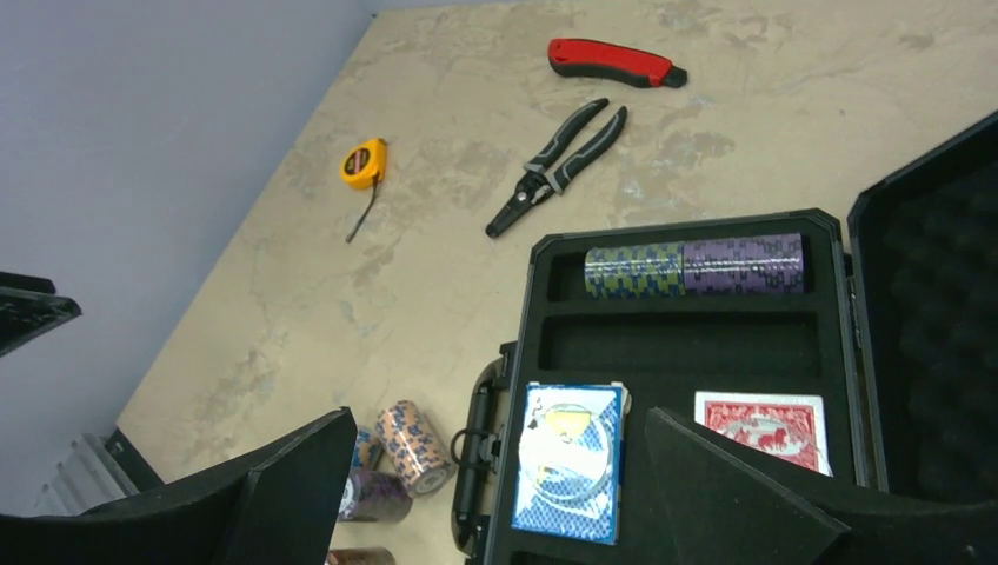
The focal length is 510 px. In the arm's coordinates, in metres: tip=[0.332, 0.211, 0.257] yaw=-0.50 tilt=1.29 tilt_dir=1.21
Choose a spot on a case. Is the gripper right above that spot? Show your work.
Case: at (774, 344)
Spot straight below the gripper: (666, 506)
Offset right in the image ≈ 0.088 m
Offset up in the image ≈ 0.085 m
Image right, in the arm's axes = (cos(yaw), sin(yaw)) = (cos(-0.50), sin(-0.50)) = (0.878, -0.479)
Image up, in the arm's axes = (-sin(yaw), cos(yaw)) = (0.479, 0.878)
Move = offset right × image right + offset up × image up = 0.088 × (0.878, -0.479) + 0.085 × (0.479, 0.878) = (0.118, 0.032) m
New position = tip + move = (0.332, 0.211) + (0.118, 0.032) = (0.450, 0.243) m
Length of the move = √(0.118² + 0.032²) = 0.122 m
Lined up (within 0.02 m)? 0.122 ≥ 0.02, so no
